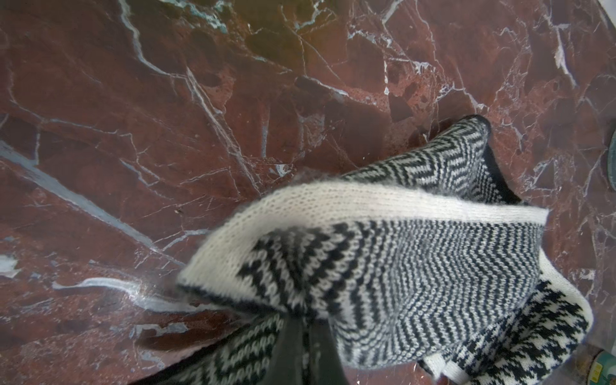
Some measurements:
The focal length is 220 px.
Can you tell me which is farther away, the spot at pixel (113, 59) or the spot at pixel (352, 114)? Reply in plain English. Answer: Seen from the camera, of the spot at pixel (113, 59) and the spot at pixel (352, 114) the further one is the spot at pixel (352, 114).
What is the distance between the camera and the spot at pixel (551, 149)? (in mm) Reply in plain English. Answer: The estimated depth of the spot at pixel (551, 149) from the camera is 294 mm.
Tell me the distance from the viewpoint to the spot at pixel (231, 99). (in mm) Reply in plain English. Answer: The spot at pixel (231, 99) appears at a camera distance of 158 mm.
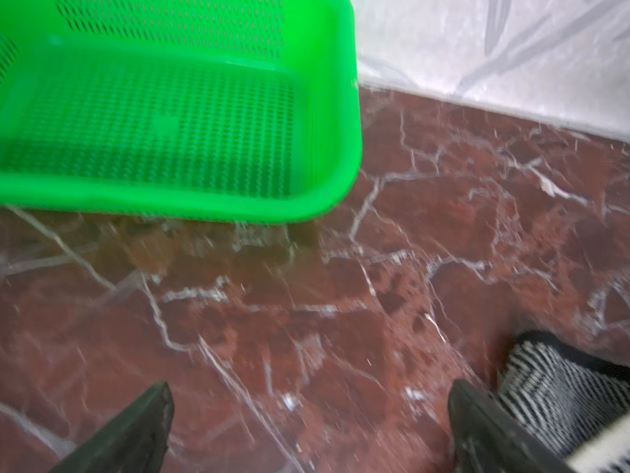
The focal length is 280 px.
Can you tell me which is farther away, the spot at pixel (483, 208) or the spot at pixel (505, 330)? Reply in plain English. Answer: Seen from the camera, of the spot at pixel (483, 208) and the spot at pixel (505, 330) the further one is the spot at pixel (483, 208).
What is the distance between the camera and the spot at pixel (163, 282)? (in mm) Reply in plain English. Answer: The estimated depth of the spot at pixel (163, 282) from the camera is 248 mm.
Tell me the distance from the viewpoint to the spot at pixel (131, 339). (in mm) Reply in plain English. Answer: The spot at pixel (131, 339) appears at a camera distance of 229 mm.
